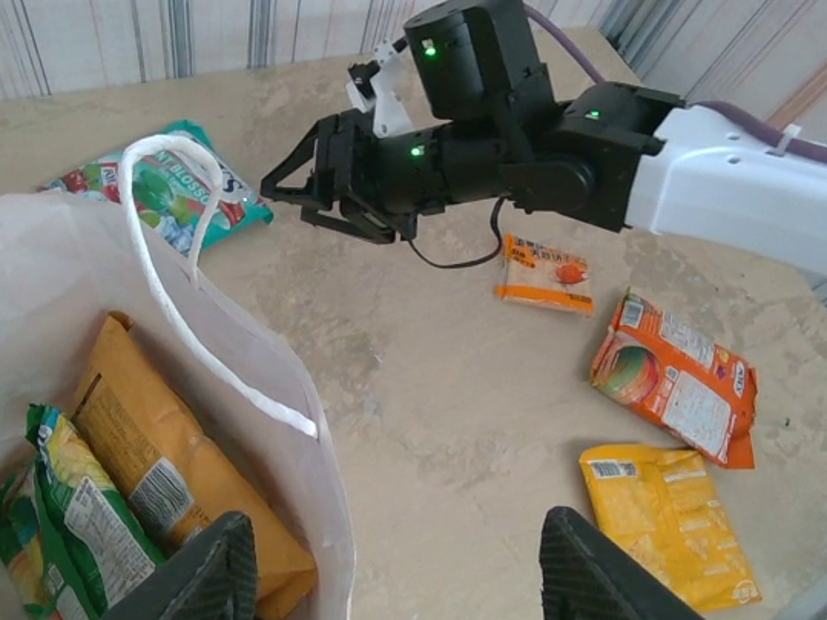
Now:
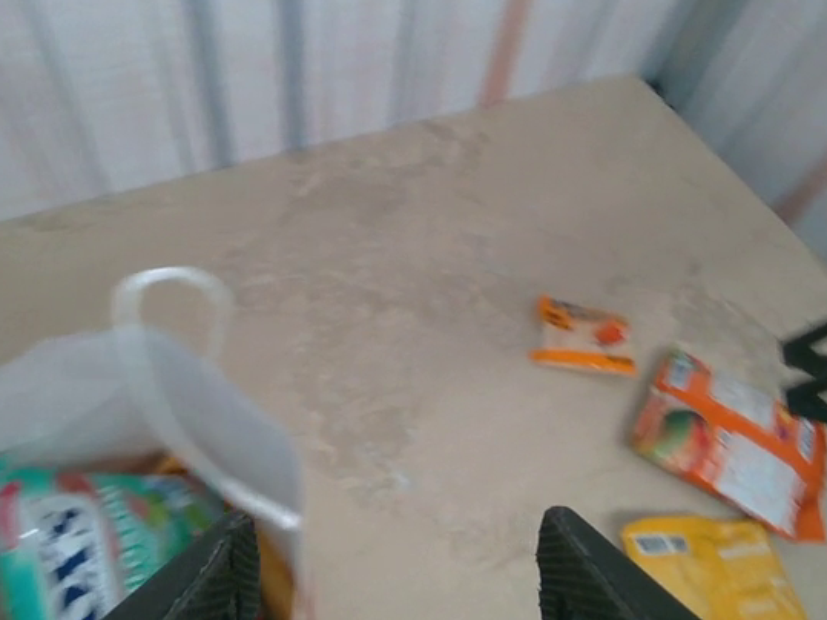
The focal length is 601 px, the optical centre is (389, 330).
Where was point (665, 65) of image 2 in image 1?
[625, 22]
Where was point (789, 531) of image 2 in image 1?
[722, 459]
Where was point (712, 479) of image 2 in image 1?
[659, 411]
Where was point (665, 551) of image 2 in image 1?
[617, 475]
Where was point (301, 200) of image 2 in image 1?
[265, 118]
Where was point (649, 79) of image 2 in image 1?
[609, 35]
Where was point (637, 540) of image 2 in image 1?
[593, 465]
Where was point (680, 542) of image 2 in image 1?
[630, 467]
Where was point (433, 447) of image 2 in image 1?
[401, 373]
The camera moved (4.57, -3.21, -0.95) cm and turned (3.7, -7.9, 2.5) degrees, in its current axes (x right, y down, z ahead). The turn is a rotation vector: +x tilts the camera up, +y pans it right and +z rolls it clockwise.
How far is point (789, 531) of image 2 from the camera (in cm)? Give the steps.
Match in image 1: (722, 459)
Lens distortion: small
With the camera's turn undone = (722, 459) rotated by (-3.7, 7.9, -2.5) degrees = (854, 496)
Shift in x = 854 - 789 = 65 px
Pixels from centre = 854 - 389 = 465 px
Depth = (focal length × move right - pixels from centre × move ahead) / shift = (601 × 4.57 - 465 × (-0.95)) / 65 = (2746.57 - (-441.75)) / 65 = 3188.32 / 65 = 49.1 cm
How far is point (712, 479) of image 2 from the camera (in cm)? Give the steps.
Match in image 1: (659, 411)
Lens distortion: small
With the camera's turn undone = (659, 411) rotated by (-3.7, 7.9, -2.5) degrees = (774, 444)
Shift in x = 774 - 712 = 62 px
Pixels from centre = 774 - 389 = 385 px
Depth = (focal length × move right - pixels from centre × move ahead) / shift = (601 × 4.57 - 385 × (-0.95)) / 62 = (2746.57 - (-365.75)) / 62 = 3112.32 / 62 = 50.2 cm
